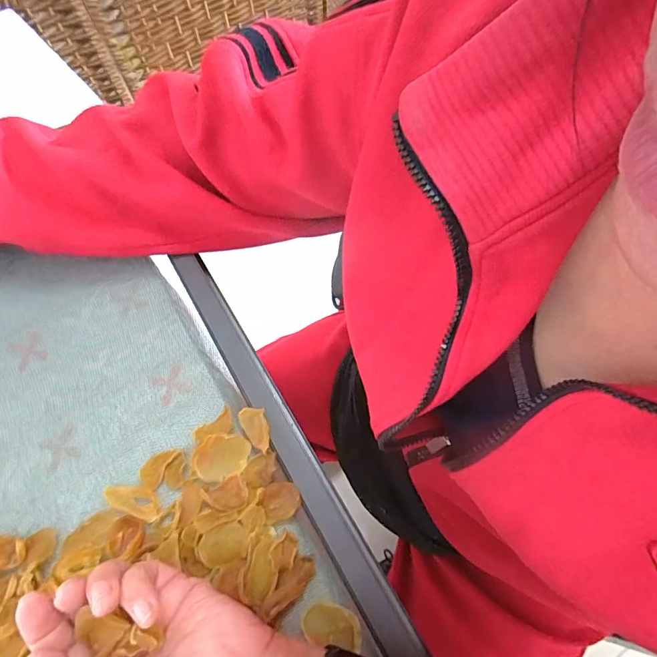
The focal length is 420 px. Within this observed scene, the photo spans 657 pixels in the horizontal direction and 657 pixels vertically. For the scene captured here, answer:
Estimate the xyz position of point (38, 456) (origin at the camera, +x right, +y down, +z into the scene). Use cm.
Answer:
(-20.4, 9.0, 29.5)

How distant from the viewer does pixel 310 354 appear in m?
0.55

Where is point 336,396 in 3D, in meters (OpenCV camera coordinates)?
(0.009, 0.079, 0.488)

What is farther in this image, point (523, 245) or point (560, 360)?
point (560, 360)

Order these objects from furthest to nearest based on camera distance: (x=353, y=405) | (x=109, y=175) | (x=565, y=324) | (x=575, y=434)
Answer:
(x=353, y=405), (x=109, y=175), (x=565, y=324), (x=575, y=434)

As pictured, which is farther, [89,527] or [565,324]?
[89,527]

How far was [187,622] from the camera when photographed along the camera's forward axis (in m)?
0.20

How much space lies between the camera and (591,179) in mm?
162

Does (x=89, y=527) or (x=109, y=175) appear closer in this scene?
(x=89, y=527)

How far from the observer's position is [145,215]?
1.053ft

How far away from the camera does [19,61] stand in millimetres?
605

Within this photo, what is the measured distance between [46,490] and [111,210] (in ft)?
0.67

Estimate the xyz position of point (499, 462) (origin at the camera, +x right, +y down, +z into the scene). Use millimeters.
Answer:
(86, 67, 211)

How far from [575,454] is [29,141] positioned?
1.336ft

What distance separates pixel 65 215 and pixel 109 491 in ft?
0.66

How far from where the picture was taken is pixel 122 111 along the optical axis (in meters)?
0.30

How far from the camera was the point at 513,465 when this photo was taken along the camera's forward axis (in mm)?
207

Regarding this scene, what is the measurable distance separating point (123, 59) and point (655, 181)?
3.149 feet

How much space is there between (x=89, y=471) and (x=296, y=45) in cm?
33.1

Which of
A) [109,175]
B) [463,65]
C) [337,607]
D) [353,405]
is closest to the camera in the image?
[463,65]

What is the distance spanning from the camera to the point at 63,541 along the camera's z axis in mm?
267

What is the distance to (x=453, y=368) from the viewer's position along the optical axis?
0.709 feet

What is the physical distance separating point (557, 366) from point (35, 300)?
0.39 m
